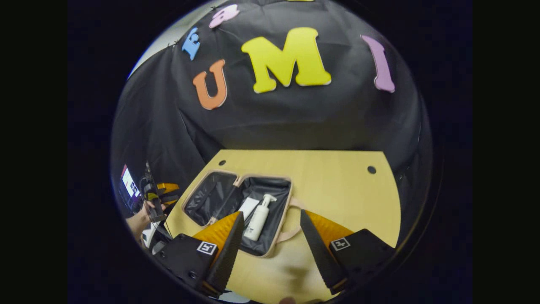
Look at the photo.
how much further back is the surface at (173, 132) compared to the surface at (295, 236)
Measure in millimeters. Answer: 270 millimeters
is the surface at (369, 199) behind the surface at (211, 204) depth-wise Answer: no
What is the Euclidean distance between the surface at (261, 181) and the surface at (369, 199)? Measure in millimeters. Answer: 416 millimeters
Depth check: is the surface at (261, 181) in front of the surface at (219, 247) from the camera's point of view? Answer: no
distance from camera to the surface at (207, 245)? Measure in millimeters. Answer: 71 millimeters
